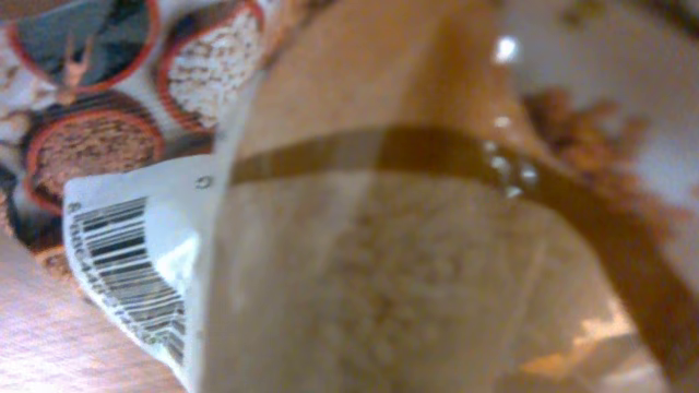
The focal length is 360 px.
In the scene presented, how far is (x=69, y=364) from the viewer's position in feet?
0.358

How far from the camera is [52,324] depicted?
104 mm

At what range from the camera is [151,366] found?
0.364 ft

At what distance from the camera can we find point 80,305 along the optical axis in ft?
0.334

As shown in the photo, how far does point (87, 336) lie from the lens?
106mm

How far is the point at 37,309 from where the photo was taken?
4.02 inches

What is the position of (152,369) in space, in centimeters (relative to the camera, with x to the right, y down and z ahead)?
(-6.2, 5.5, 11.1)

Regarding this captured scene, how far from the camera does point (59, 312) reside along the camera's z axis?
10.3 cm

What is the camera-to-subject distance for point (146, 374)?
0.112m

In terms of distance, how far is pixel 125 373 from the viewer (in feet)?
0.366
